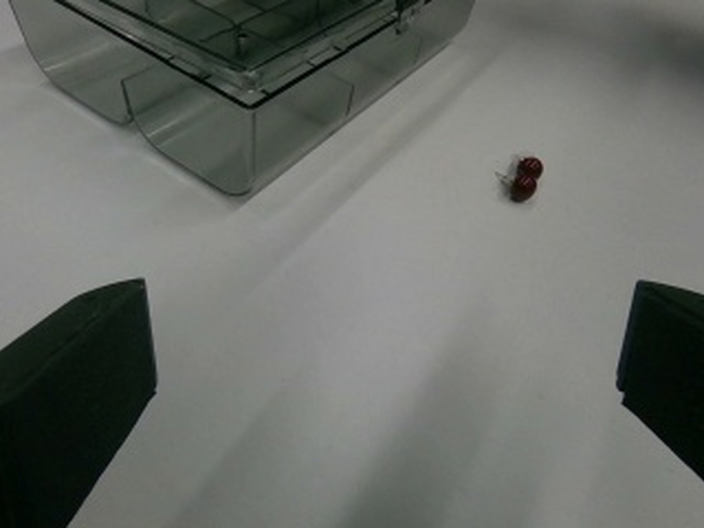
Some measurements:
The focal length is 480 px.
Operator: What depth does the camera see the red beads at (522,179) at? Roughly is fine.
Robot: Somewhere near 202mm.
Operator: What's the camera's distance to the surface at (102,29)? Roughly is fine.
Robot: Depth: 157mm.
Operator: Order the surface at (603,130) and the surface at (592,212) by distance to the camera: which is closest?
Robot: That's the surface at (592,212).
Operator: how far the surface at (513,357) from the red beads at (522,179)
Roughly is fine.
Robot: Best guess: 81mm.
